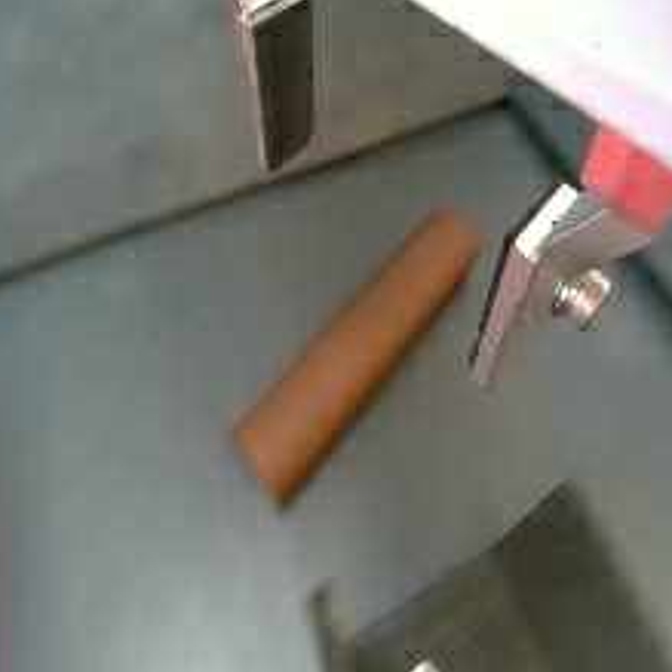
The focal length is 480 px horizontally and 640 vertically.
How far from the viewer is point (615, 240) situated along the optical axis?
9.7cm

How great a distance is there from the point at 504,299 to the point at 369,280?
16.3 centimetres

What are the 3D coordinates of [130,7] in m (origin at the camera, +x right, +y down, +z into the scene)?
(-0.117, -0.141, 0.275)

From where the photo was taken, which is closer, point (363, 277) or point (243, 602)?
point (243, 602)

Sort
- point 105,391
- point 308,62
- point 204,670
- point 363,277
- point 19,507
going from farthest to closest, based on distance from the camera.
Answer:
point 363,277 → point 105,391 → point 19,507 → point 204,670 → point 308,62

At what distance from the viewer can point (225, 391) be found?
24.6cm

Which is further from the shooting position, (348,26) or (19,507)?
(348,26)

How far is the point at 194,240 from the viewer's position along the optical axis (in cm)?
29.4

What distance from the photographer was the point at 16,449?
0.767 ft

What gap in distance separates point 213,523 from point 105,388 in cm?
8.4

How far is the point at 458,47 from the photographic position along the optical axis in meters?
0.33

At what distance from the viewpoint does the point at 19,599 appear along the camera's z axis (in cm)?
20.2

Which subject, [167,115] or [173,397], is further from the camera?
[167,115]

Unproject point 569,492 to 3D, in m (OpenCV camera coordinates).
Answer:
(0.088, 0.044, 0.178)

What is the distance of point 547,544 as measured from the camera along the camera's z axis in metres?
0.18

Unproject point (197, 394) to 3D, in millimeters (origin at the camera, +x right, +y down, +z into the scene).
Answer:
(-70, 22, 246)

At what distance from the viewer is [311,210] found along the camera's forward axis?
0.997 ft

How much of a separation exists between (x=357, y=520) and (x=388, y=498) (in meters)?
0.02

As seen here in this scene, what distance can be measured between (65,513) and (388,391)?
0.511ft

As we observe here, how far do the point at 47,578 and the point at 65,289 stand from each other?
0.13 metres

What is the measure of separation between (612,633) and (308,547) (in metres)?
0.12

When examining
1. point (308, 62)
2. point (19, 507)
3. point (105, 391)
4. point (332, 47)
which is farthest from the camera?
point (332, 47)

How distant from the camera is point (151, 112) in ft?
0.94
